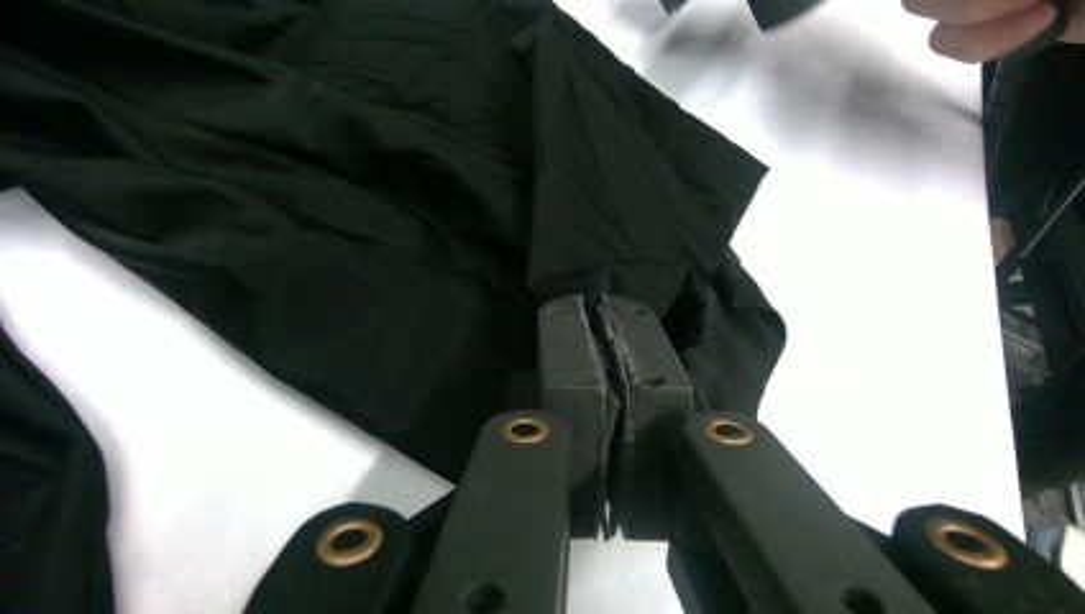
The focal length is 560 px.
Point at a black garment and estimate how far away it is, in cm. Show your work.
Position in the image: (372, 172)
Endpoints: (88, 239), (728, 239)
Size in the image = 728 - 88 = 640 px
Real size ~ 16.0 cm
Depth = focal length * real size / size in the image = 560 * 16.0 / 640 = 14.0 cm
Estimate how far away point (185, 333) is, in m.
0.098
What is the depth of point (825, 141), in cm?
22.0
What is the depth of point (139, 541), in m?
0.096
